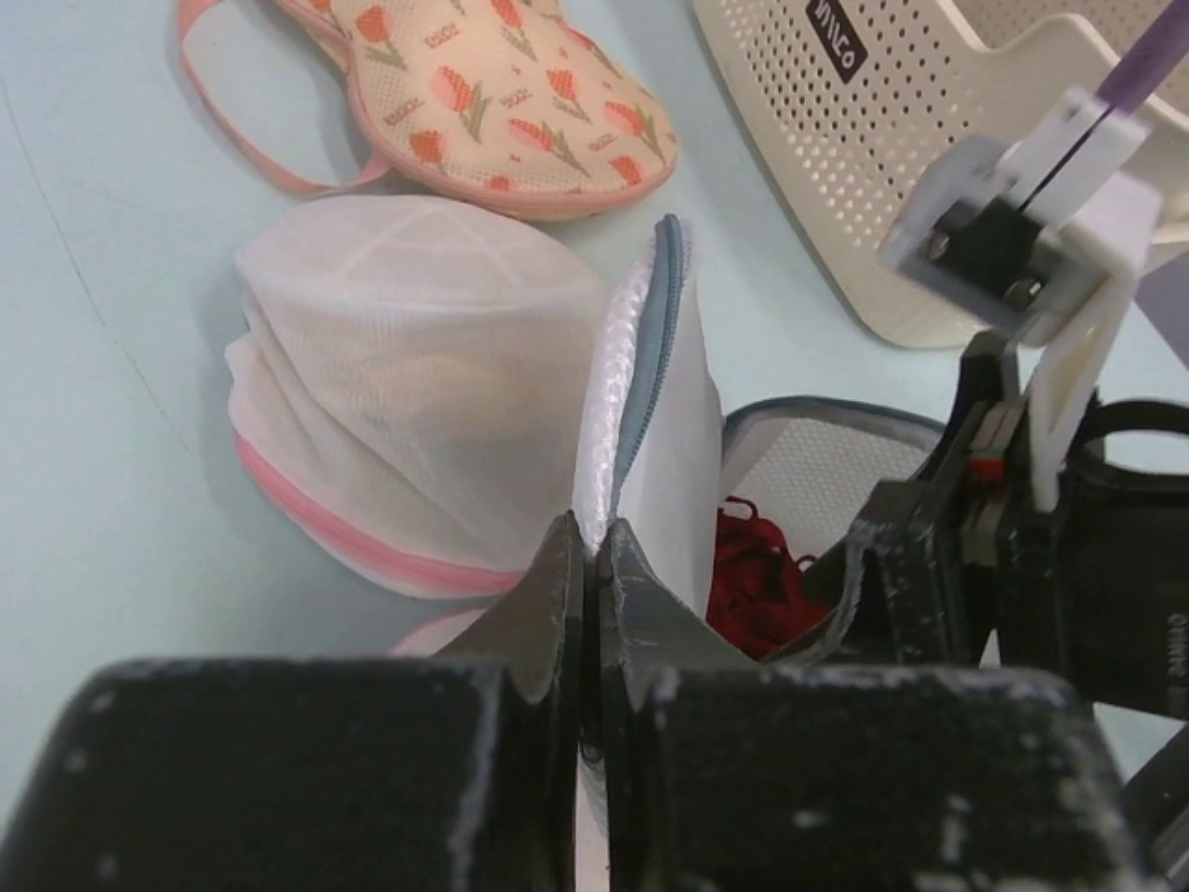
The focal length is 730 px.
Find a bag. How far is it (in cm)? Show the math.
Location: (411, 363)
Opposite edges: (366, 574), (436, 200)
Apparent size = sqrt((436 - 366)^2 + (574 - 200)^2) = 380 px
Actual size ≈ 16.3 cm
Depth = focal length * actual size / apparent size = 730 * 16.3 / 380 = 31.3 cm
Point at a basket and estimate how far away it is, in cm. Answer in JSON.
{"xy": [851, 91], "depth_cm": 40.7}
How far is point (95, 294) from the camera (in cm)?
33.0
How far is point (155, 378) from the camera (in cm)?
32.2
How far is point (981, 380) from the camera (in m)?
0.197
